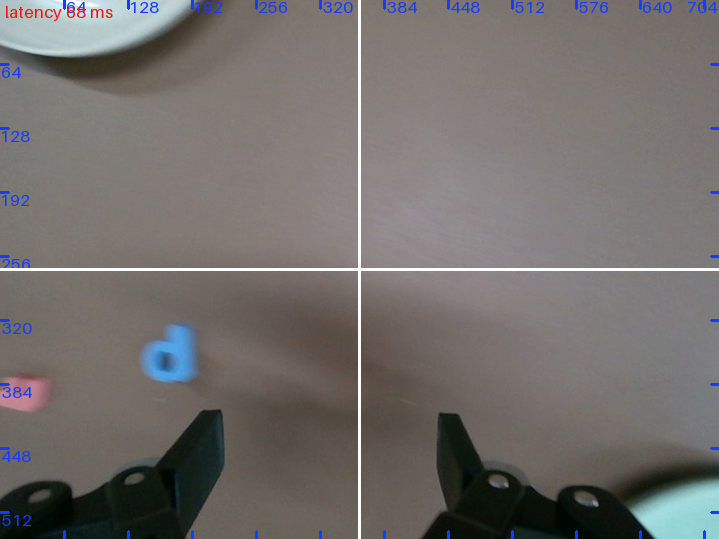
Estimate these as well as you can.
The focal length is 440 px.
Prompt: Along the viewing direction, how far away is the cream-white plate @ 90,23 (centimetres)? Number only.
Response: 25.0

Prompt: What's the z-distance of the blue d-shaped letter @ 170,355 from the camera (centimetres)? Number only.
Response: 25.8

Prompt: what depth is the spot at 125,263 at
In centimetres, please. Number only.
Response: 26.0

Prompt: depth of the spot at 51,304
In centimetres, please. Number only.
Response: 26.4

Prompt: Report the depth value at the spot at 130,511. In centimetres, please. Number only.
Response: 9.7

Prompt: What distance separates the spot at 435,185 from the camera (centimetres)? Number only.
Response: 24.7

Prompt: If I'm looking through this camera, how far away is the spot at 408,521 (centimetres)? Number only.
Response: 25.4

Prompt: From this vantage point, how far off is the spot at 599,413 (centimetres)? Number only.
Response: 24.5

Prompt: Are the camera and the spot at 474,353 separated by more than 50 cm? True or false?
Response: False.

